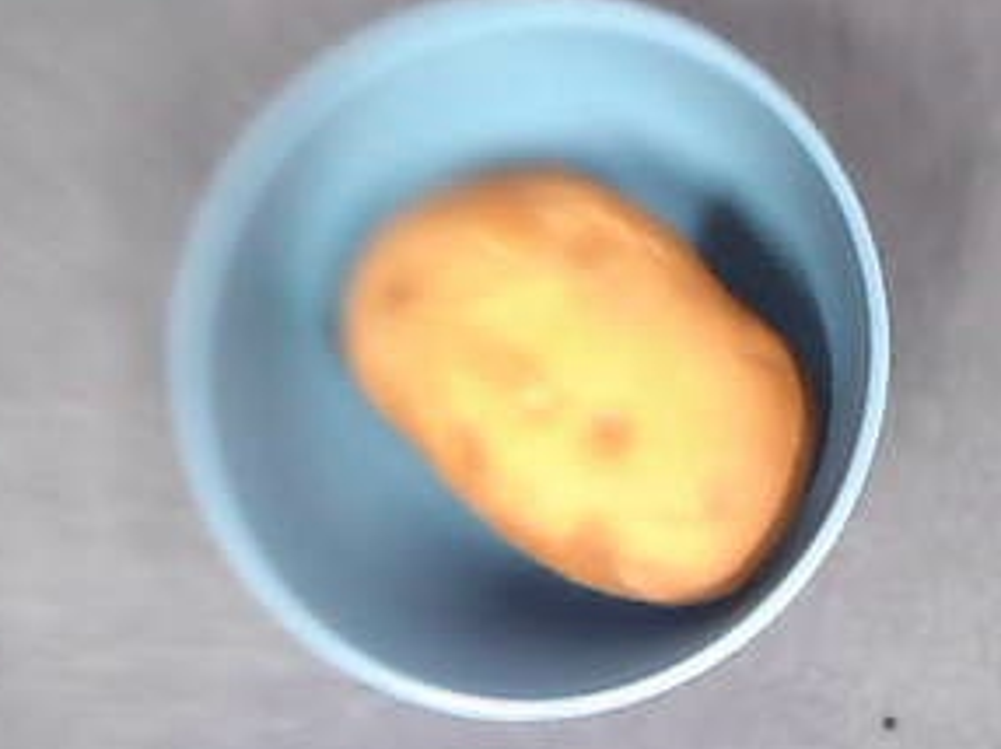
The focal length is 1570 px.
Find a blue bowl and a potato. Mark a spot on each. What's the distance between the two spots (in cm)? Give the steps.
Blue bowl: at (502, 78), depth ≈ 28.1 cm
Potato: at (544, 334), depth ≈ 26.0 cm
Offset across the image ≈ 4.9 cm
Depth offset = 28.1 - 26.0 = 2.1 cm
Distance = √(offset across the image² + depth offset²) = √(4.9² + 2.1²) = 5.3 cm
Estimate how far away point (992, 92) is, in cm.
30.6
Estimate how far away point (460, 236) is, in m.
0.270
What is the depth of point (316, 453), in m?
0.296
